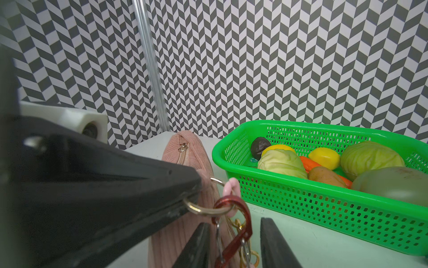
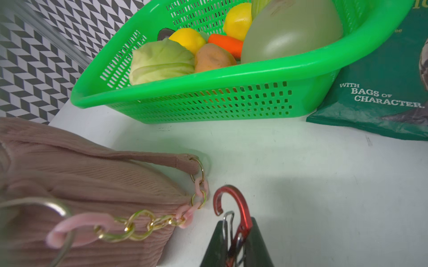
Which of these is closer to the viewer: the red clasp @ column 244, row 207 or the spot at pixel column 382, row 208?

red clasp @ column 244, row 207

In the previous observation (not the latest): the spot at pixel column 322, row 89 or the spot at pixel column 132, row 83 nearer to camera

spot at pixel column 322, row 89

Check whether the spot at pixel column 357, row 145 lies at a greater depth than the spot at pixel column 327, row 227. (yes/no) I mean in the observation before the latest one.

yes

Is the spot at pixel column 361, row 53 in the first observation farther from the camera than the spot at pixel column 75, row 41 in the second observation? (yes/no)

no

